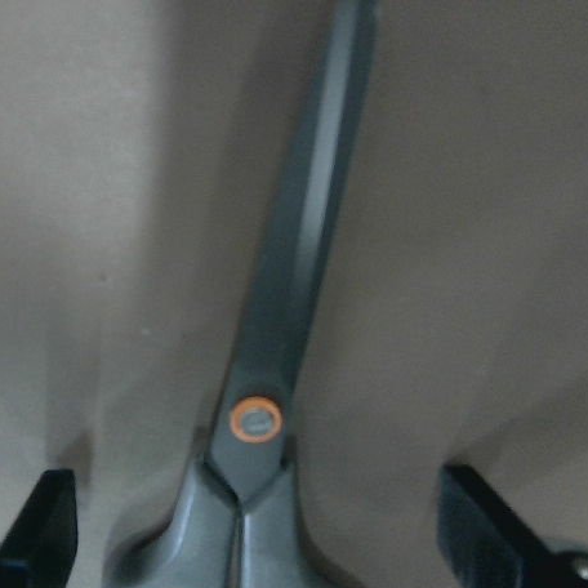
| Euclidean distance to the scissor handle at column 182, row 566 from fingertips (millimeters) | 24 |
